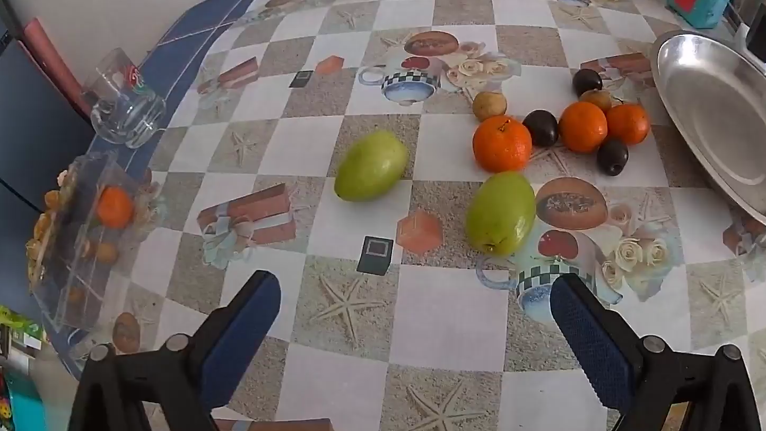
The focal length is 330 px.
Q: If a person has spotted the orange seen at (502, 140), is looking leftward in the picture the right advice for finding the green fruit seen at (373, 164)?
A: yes
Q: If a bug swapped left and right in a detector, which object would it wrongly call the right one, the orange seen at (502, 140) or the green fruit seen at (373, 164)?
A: the green fruit
